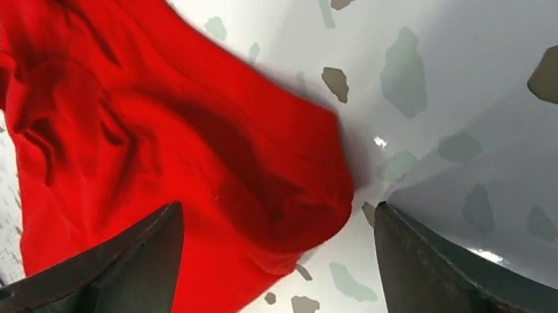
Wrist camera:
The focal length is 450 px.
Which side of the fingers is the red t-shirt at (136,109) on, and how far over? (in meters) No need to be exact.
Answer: 0.06 to the left
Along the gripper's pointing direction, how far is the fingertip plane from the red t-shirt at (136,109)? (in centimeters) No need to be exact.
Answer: 6
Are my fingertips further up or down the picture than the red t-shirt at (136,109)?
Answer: down
